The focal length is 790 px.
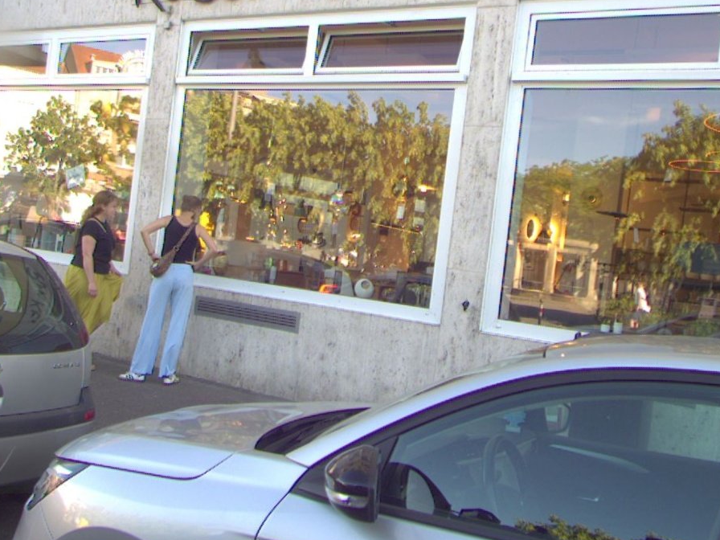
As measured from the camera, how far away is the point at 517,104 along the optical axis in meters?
6.41

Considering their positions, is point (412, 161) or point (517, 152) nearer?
point (517, 152)

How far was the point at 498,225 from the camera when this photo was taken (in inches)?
255

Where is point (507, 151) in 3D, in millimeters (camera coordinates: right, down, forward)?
(1190, -924, 6434)

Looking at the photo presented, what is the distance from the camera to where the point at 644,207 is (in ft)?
62.8

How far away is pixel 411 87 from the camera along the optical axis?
271 inches

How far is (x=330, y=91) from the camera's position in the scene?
284 inches

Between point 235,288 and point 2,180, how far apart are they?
4.78 meters

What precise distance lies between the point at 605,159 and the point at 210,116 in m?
5.83

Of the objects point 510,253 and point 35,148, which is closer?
point 510,253

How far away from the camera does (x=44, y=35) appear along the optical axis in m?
9.28

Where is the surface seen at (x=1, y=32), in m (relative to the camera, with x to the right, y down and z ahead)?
(-4.41, -2.80, 9.62)

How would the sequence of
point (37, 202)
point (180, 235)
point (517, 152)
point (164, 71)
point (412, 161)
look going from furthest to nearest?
point (412, 161) → point (37, 202) → point (164, 71) → point (180, 235) → point (517, 152)

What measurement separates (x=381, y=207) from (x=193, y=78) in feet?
15.5

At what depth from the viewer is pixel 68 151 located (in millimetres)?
11477

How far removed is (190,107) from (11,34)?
9.54ft

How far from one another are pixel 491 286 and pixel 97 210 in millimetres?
3912

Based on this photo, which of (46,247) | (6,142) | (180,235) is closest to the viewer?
(180,235)

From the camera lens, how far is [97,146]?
15169 millimetres

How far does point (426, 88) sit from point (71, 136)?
264 inches

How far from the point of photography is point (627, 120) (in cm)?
1126

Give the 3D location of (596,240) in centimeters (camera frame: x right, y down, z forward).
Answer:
(336, -40, 1137)

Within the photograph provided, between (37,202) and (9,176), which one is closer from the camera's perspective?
(37,202)
